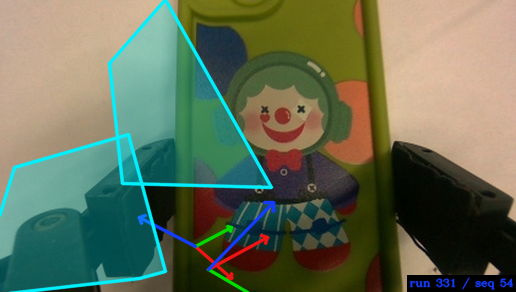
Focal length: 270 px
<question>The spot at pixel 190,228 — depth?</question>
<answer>The spot at pixel 190,228 sits about 8.4 cm away.</answer>
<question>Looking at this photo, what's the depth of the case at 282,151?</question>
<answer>8.6 cm from the camera.</answer>
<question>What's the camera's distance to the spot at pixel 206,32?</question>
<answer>9.2 cm.</answer>
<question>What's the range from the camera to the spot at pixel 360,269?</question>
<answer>Its depth is about 8.1 cm.</answer>
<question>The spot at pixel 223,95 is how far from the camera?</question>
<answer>8.9 cm, roughly.</answer>
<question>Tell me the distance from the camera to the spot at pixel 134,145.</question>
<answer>10.6 cm.</answer>
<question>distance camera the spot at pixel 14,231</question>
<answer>That's 10.3 cm.</answer>
